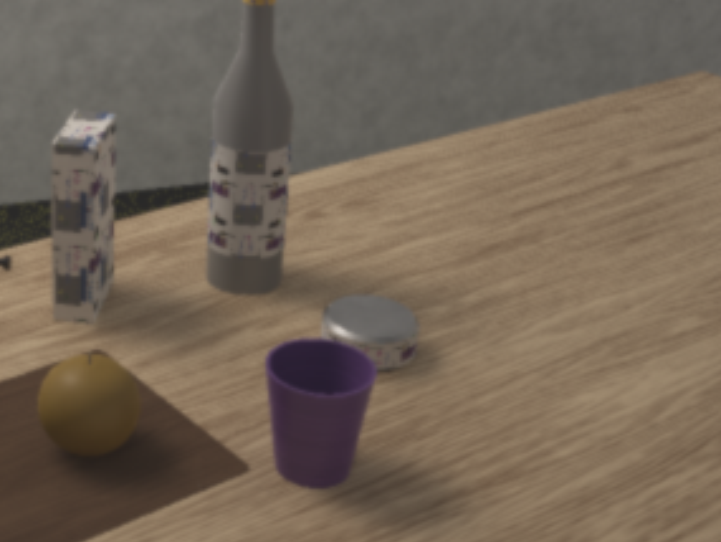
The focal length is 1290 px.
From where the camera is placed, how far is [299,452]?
98.0cm

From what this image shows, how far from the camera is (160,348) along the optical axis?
1154mm

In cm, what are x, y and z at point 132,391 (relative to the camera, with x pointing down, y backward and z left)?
(9.3, -98.5, 17.4)

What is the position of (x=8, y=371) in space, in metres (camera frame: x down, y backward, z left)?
(0.089, -1.092, 0.302)

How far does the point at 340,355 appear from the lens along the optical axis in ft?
3.34

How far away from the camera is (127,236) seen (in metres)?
1.35

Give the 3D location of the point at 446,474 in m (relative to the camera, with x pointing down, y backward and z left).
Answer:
(0.155, -1.035, -0.062)

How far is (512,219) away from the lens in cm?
148.0

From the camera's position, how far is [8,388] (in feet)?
3.50

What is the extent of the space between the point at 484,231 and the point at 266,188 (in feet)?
1.04

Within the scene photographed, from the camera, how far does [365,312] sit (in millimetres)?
1179

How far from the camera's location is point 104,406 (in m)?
0.96

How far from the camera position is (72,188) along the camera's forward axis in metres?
1.12
